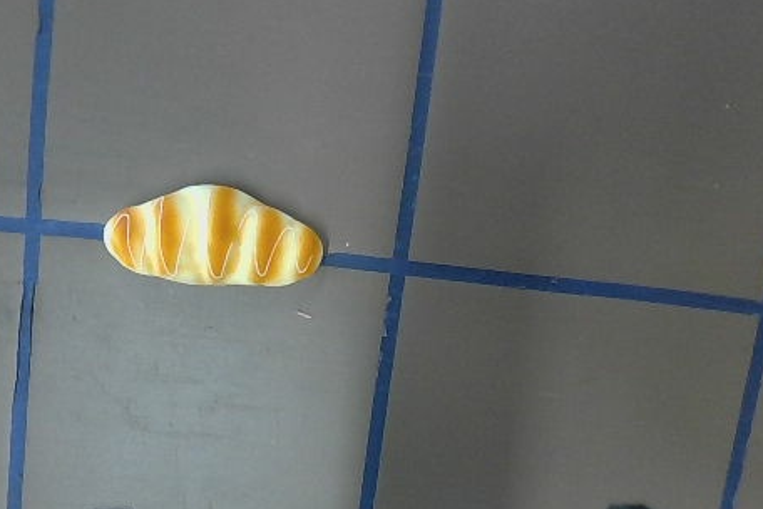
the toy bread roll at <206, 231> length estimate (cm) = 12.9
